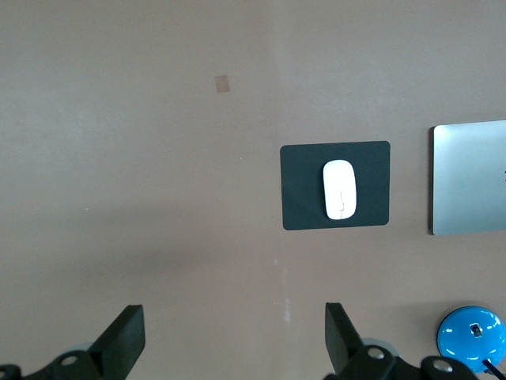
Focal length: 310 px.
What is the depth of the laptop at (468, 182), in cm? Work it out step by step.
Real size ≈ 21.0 cm
Opposite edges: (468, 123), (468, 232)
Size in the image = 232 - 123 = 109 px
Distance = focal length · real size / size in the image = 310 · 21.0 / 109 = 59.7 cm
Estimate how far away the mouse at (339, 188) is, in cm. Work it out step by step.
Real size ≈ 11.2 cm
Opposite edges: (337, 160), (342, 219)
Size in the image = √((342 - 337)² + (219 - 160)²) = 59 px
Distance = focal length · real size / size in the image = 310 · 11.2 / 59 = 58.8 cm
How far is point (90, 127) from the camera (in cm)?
55.8
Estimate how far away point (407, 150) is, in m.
0.58
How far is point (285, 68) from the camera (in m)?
0.55
